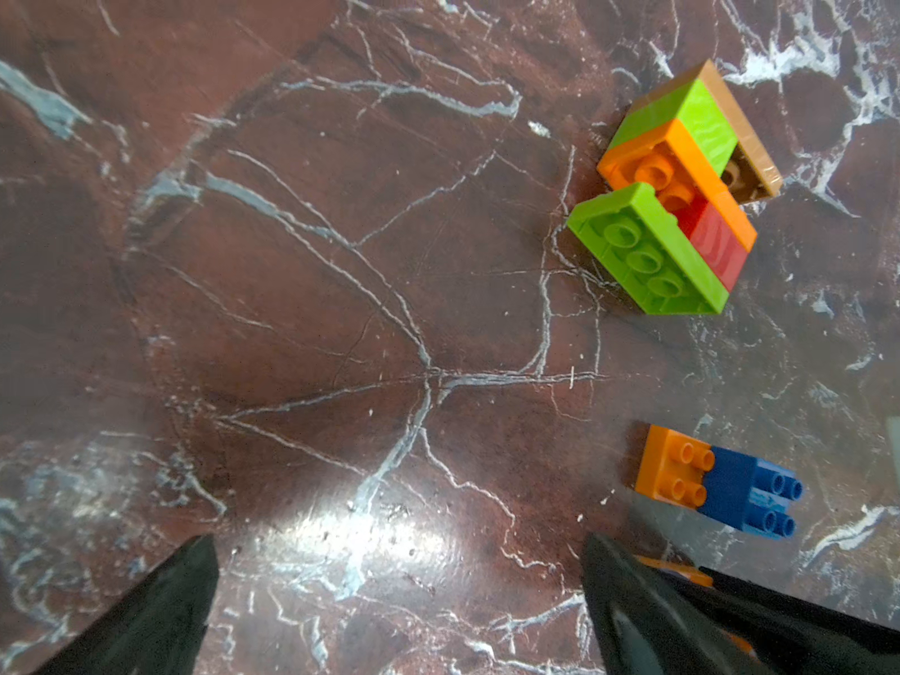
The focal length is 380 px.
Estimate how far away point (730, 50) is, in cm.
19.6
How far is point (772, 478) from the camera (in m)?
0.168
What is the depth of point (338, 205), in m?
0.128
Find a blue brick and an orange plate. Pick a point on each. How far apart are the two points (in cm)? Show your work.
Blue brick: pixel (752, 490), depth: about 17.1 cm
Orange plate: pixel (670, 142), depth: about 13.9 cm
Offset in the image plane: about 14.6 cm
Depth offset = 17.1 - 13.9 = 3.2 cm
Straight-line distance = sqrt(offset in the image plane^2 + depth offset^2) = sqrt(14.6^2 + 3.2^2) = 14.9 cm
